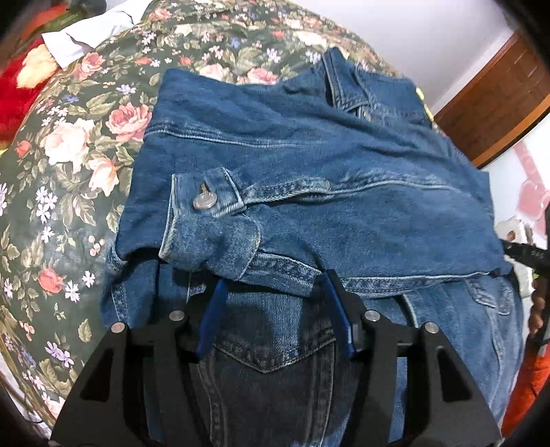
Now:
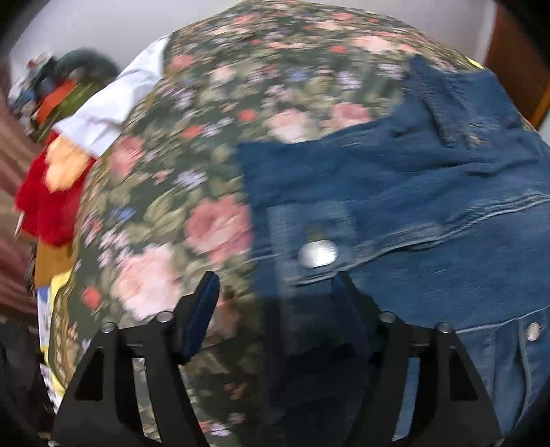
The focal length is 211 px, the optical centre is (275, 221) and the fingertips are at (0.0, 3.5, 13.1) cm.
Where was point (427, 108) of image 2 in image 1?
[326, 82]
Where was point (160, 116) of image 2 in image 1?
[125, 46]
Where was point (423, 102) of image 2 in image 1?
[322, 77]
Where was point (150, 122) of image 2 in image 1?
[115, 48]
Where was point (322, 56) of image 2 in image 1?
[263, 36]
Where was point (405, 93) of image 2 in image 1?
[311, 69]
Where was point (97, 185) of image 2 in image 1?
[57, 81]
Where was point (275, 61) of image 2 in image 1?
[226, 30]
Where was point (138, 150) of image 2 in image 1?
[97, 65]
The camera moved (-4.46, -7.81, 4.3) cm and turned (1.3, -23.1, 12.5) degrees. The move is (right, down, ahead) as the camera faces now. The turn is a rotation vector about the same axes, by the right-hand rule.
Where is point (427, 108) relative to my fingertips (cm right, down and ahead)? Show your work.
Match in image 1: (326, 82)
Lens distortion: large, but it mostly cancels out here
Without the rotation = (326, 82) rotated by (-1.3, 23.1, -12.5) degrees = (390, 47)
Disparity in y = 47 - 108 = -61 px
Pixels from centre = 47 - 221 = -174 px
Depth = (focal length × move down - pixels from centre × move ahead) / disparity = (211 × (-7.81) - (-174) × 4.3) / (-61) = (-1647.91 - (-748.2)) / (-61) = -899.71 / (-61) = 14.7 cm
Right of the camera ≈ 15.3 cm
Down from the camera ≈ -11.3 cm
From the fingertips = (right, down, depth) - fingertips = (15.3, -11.3, 14.7) - (0.0, 3.5, 13.1) = (15.3, -14.8, 1.6) cm
If I closed now, would that point be between the fingertips? no
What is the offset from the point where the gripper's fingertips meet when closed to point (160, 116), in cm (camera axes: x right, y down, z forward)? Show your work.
Match in image 1: (125, 46)
Lens distortion: too large to triangulate
Depth ≈ 20.5 cm
Right of the camera ≈ -13.9 cm
Down from the camera ≈ -12.6 cm
From the fingertips = (right, down, depth) - fingertips = (-13.9, -12.6, 20.5) - (0.0, 3.5, 13.1) = (-13.9, -16.1, 7.4) cm
If I closed now, would that point be between the fingertips? no
